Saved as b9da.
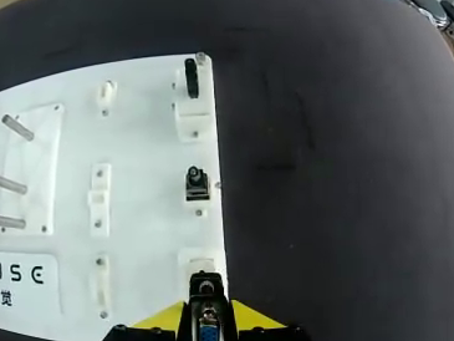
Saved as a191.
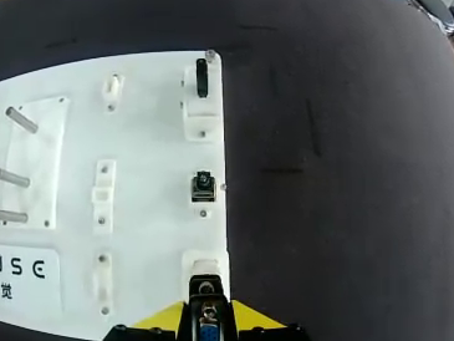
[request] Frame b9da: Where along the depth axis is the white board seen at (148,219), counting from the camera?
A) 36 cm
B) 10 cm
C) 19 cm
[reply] C) 19 cm
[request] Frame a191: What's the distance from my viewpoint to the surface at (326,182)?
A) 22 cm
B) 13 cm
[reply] A) 22 cm
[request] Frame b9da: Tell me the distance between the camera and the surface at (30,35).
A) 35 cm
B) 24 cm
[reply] B) 24 cm
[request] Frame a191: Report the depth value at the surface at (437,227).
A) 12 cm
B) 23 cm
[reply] B) 23 cm
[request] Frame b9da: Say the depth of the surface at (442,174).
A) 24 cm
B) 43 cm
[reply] A) 24 cm
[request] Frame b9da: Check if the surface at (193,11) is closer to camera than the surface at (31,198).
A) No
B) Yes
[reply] A) No
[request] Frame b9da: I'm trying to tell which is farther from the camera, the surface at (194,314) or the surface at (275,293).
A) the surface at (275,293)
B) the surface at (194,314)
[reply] A) the surface at (275,293)
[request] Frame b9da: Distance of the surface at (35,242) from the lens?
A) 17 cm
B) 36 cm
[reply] A) 17 cm
